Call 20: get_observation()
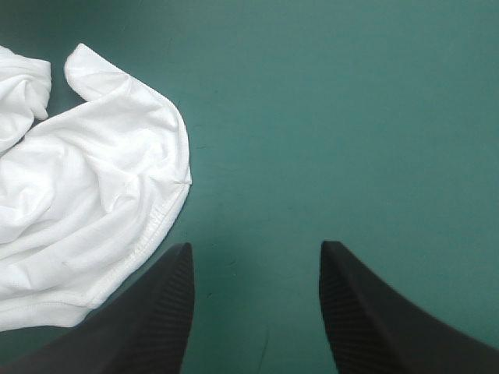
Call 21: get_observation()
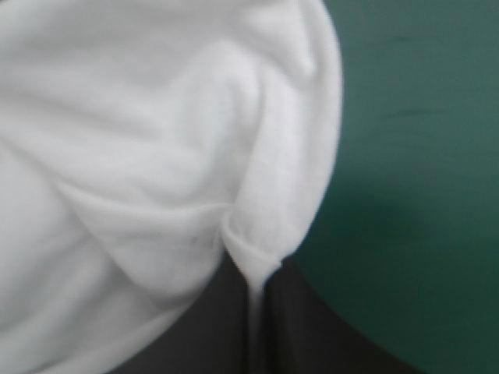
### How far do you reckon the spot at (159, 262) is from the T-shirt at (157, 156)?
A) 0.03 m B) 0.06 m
A

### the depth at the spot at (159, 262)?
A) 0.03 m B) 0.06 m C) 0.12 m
C

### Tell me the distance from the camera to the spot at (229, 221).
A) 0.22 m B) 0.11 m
B

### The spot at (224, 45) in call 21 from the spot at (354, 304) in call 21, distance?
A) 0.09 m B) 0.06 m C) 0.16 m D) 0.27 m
A

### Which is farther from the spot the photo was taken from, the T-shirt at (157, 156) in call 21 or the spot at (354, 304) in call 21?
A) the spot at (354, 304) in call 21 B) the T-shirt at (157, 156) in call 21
A

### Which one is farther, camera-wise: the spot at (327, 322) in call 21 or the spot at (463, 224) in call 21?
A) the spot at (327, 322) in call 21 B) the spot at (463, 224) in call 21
B

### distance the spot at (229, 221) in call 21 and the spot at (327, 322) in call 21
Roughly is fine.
0.05 m

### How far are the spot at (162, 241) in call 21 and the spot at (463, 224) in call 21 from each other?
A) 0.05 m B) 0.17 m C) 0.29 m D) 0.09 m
D

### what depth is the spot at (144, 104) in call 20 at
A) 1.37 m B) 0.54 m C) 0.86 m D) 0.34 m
D

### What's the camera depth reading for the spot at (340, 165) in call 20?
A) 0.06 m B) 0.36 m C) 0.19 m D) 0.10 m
B

